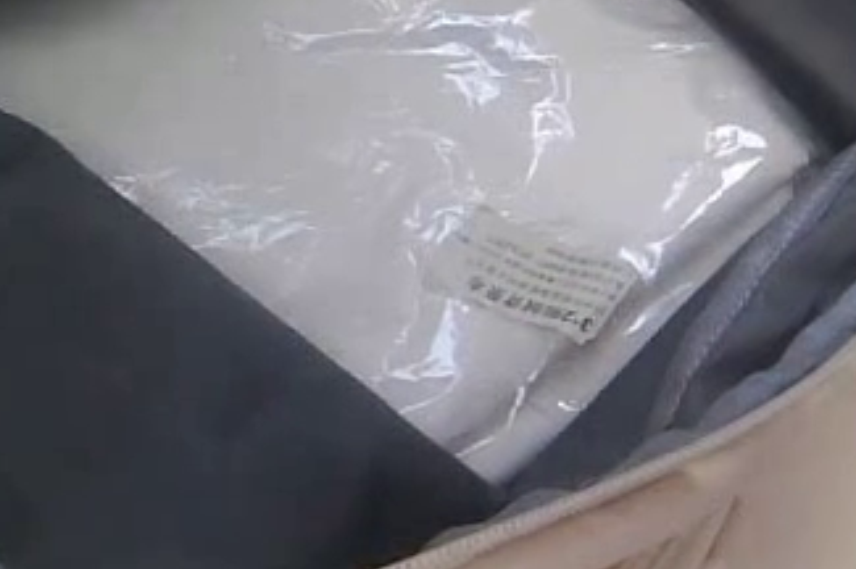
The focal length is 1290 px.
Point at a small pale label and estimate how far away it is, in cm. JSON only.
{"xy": [512, 267], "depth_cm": 33.1}
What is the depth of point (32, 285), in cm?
24.1
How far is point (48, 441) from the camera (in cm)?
22.4
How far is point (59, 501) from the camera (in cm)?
21.7
